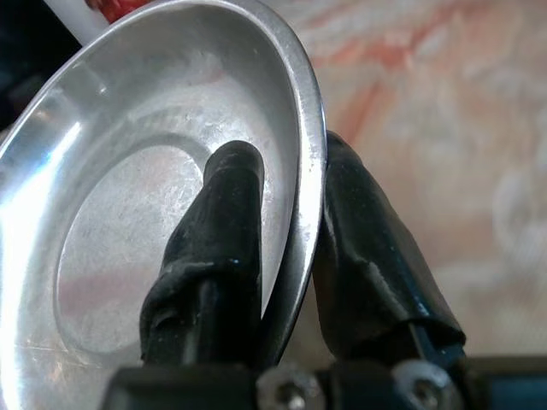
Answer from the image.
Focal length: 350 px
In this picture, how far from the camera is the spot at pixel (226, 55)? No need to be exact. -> 13 centimetres
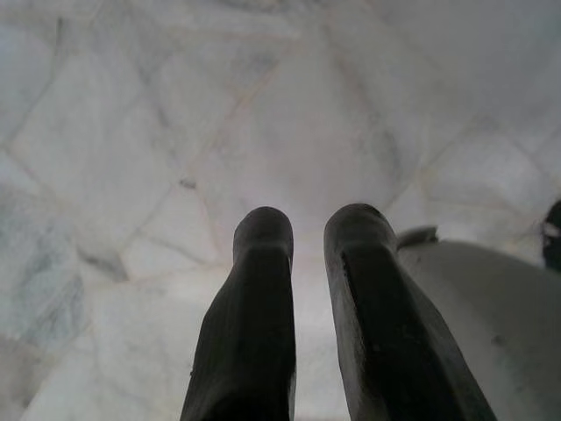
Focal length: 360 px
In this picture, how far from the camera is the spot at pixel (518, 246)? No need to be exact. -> 56 centimetres
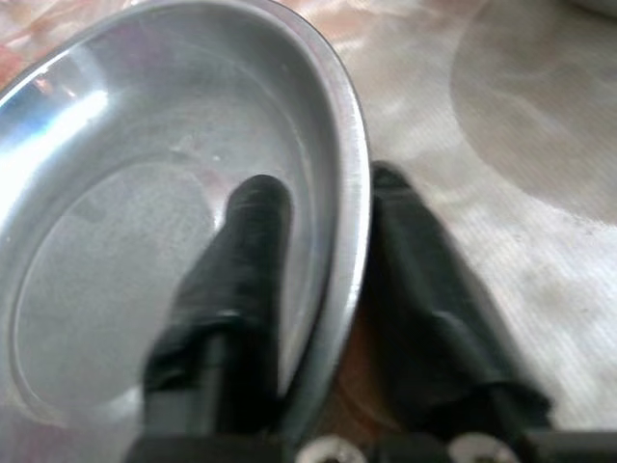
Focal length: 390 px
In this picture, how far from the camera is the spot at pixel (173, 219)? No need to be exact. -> 13 centimetres
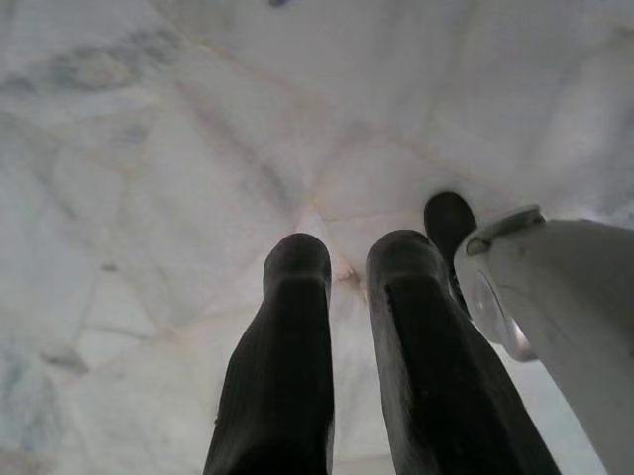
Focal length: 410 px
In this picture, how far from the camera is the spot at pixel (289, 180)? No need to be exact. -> 61 centimetres
